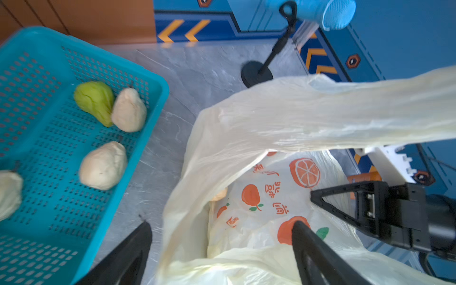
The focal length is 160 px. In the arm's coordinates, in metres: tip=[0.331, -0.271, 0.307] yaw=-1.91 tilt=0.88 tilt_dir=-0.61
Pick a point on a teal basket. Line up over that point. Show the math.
Teal basket: at (53, 234)
Spot straight below the gripper: (183, 212)
Gap right in the image ≈ -0.225 m
Gap up in the image ≈ -0.029 m
Image right, in the arm's axes = (cos(yaw), sin(yaw)) = (cos(-1.91), sin(-1.91)) = (-0.333, -0.943)
Image up, in the arm's axes = (-sin(yaw), cos(yaw)) = (0.943, -0.333)
Move = gap right * image right + gap up * image up = -0.225 * (-0.333, -0.943) + (-0.029) * (0.943, -0.333) = (0.048, 0.222) m
Target = tip + move = (0.331, -0.271) + (0.048, 0.222) = (0.379, -0.049) m
Distance to move = sqrt(0.048^2 + 0.222^2) = 0.227 m
Lined up before the move (within 0.02 m)? 0.227 >= 0.02, so no
